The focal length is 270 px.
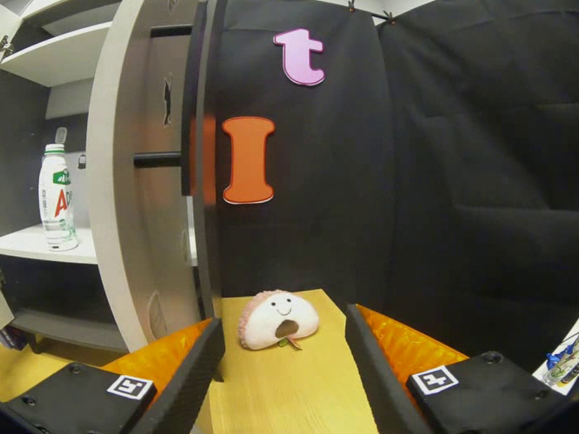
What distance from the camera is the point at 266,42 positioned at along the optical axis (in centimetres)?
78.8

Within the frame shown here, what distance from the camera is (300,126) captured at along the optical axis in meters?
0.880

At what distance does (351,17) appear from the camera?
848 millimetres

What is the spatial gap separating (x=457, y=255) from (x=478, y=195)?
246 mm

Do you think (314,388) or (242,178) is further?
(242,178)

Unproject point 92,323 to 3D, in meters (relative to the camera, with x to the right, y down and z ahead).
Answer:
(-0.434, 0.280, 0.426)

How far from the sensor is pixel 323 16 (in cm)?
82.0

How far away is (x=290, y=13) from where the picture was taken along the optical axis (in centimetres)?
78.5

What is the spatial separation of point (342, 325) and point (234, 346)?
13.04 inches

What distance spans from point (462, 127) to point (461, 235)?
1.373 ft

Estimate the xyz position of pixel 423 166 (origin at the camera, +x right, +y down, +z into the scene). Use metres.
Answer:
(0.502, -0.204, 0.882)

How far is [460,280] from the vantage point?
2.578ft

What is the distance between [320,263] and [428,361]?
36.15 inches

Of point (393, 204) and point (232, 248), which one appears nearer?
point (232, 248)

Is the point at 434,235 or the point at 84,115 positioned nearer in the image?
the point at 84,115

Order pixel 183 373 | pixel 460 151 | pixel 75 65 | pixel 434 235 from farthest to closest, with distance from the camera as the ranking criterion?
pixel 434 235 > pixel 460 151 > pixel 75 65 > pixel 183 373

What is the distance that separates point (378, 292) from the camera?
107.4cm

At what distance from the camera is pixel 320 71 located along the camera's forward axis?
0.861m

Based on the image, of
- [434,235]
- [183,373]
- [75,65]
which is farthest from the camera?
[434,235]

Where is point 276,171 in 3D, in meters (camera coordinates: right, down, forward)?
(-0.044, -0.174, 0.889)

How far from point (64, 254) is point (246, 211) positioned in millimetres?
621

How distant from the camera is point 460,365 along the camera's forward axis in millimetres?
67

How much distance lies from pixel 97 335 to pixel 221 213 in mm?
586
